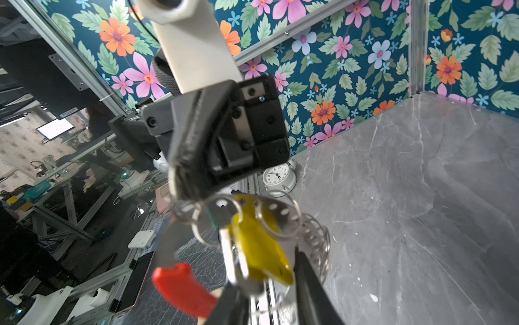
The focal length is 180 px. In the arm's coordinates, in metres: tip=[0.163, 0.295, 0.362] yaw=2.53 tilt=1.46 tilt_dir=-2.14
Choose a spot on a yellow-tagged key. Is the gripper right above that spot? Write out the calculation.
Yellow-tagged key: at (267, 261)
Where the gripper would land: below the image
Error right in the image ≈ 0.006 m
Error up in the image ≈ -0.009 m, ignoring height (the point only appears above the landing spot because of the viewpoint)
Image right, in the arm's axes = (cos(yaw), sin(yaw)) = (cos(2.53), sin(2.53)) = (-0.819, 0.574)
Image up, in the arm's axes = (-sin(yaw), cos(yaw)) = (-0.574, -0.819)
Move = error right × image right + error up × image up = 0.006 × (-0.819, 0.574) + (-0.009) × (-0.574, -0.819) = (0.000, 0.011) m
Goal = tip + move = (0.163, 0.295) + (0.000, 0.011) = (0.163, 0.306) m
Distance to move = √(0.000² + 0.011²) = 0.011 m
Lined up (within 0.02 m)? 0.011 < 0.02, so yes
